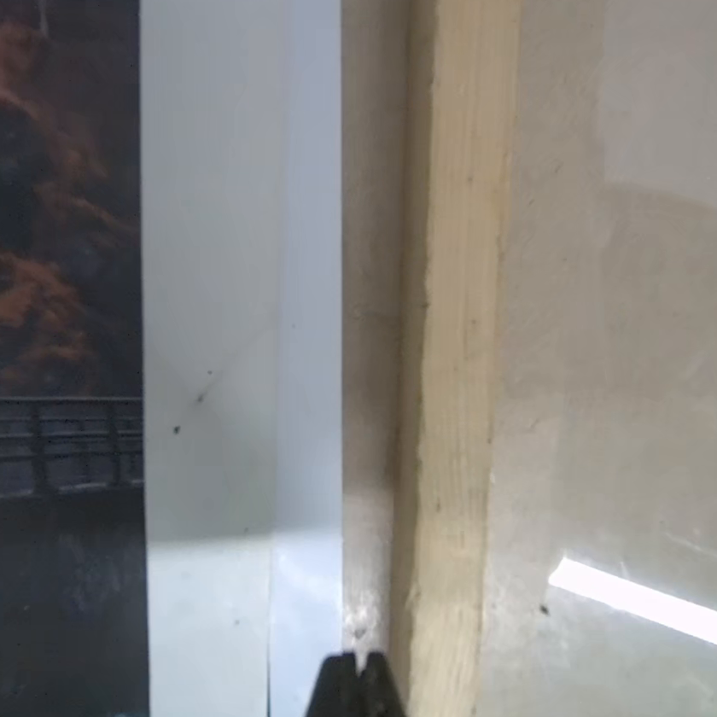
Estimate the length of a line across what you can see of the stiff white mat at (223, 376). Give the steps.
Actual span ≈ 3.9 cm
Edges: (144, 377), (341, 376)
Span in pixels = √((341 - 144)² + (377 - 376)²) = 197 px
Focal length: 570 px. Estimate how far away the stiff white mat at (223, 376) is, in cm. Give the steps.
Depth = focal length × actual span / span in pixels = 570 × 3.9 / 197 = 11.3 cm
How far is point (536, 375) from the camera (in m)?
0.126
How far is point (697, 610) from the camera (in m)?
0.141
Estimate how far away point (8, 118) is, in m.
0.102
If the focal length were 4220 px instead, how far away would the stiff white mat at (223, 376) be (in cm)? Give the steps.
Depth = focal length × actual span / span in pixels = 4220 × 3.9 / 197 = 83.5 cm
